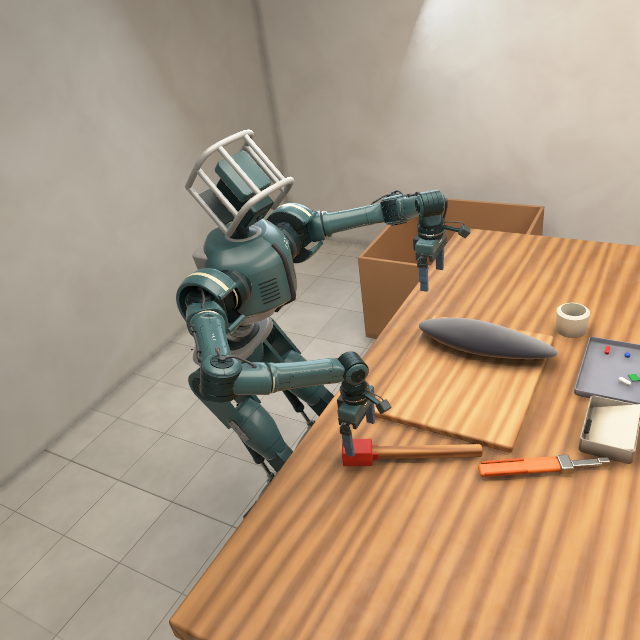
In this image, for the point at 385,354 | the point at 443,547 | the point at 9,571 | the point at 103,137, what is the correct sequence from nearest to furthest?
1. the point at 443,547
2. the point at 385,354
3. the point at 9,571
4. the point at 103,137

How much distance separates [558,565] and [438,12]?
281.5 centimetres

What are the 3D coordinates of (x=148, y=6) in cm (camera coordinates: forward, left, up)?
(289.4, 81.8, 149.5)

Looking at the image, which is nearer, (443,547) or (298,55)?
(443,547)

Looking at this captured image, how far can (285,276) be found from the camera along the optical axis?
5.439ft

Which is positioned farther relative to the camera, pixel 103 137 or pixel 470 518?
pixel 103 137

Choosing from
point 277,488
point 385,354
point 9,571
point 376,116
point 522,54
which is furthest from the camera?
point 376,116

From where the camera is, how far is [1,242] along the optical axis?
2448 millimetres

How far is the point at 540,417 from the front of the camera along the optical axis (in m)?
1.58

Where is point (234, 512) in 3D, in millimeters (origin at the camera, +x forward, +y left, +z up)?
(2361, 333, -749)

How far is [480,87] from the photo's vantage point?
10.577 ft

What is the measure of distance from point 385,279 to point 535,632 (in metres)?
1.99

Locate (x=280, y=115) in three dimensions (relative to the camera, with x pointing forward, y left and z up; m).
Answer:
(3.909, 0.254, 1.317)

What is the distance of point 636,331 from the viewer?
1.83m

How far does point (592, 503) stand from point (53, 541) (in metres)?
1.98

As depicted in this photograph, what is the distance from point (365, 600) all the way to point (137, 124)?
2.51 meters

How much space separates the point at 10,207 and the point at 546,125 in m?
2.60

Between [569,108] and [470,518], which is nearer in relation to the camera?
[470,518]

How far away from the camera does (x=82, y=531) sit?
237.7 centimetres

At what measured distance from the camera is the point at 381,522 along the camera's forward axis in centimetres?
137.3

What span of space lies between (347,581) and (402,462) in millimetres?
348

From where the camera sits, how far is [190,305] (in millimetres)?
1492

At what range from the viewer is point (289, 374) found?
1300 mm
